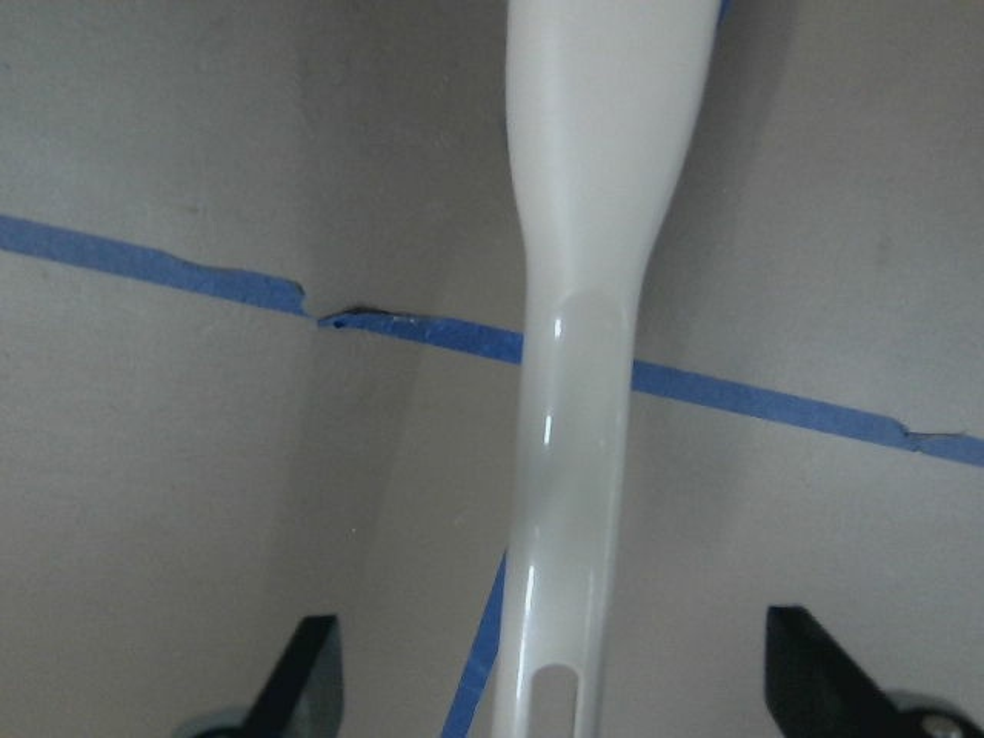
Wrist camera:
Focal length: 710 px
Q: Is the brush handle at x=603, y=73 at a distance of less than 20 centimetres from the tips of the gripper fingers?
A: Yes.
